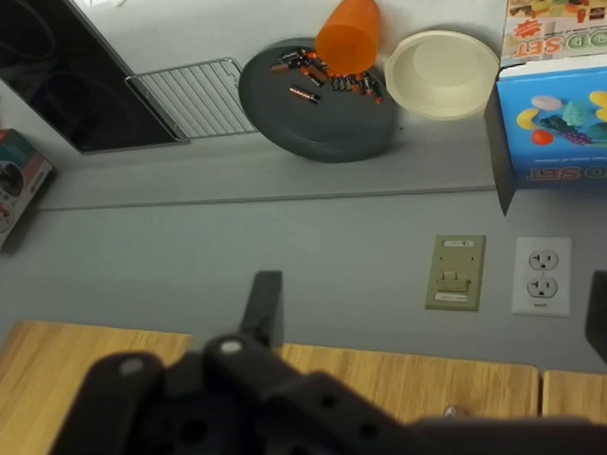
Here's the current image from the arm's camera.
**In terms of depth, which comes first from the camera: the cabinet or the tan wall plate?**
cabinet

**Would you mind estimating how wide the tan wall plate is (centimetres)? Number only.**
7.0

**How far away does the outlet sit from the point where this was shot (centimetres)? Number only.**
71.9

